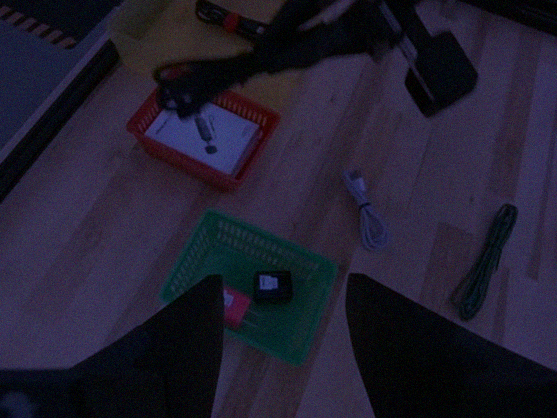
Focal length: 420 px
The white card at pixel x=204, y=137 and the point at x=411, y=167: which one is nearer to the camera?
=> white card at pixel x=204, y=137
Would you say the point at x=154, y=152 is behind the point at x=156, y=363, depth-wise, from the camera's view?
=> yes
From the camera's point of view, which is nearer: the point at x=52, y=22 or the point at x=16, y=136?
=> point at x=16, y=136
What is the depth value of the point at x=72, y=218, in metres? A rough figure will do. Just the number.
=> 0.47
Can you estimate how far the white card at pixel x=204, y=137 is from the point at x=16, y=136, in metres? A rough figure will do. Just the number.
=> 0.23
